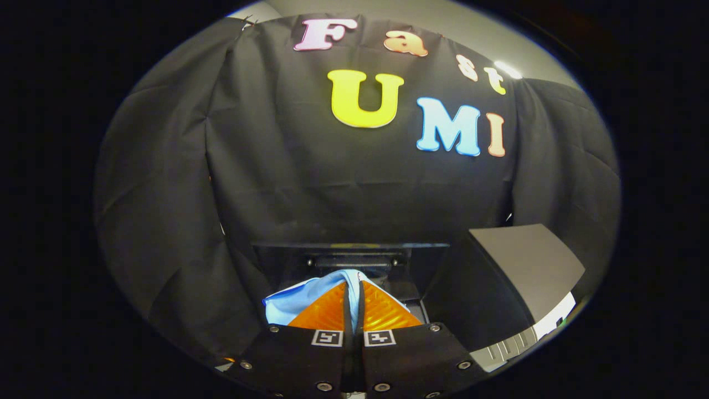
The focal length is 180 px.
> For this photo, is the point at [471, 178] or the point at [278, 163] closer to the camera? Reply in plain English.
Looks like the point at [278, 163].
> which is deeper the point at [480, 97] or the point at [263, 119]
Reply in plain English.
The point at [480, 97] is deeper.
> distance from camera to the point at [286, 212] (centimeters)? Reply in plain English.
70 centimetres from the camera.
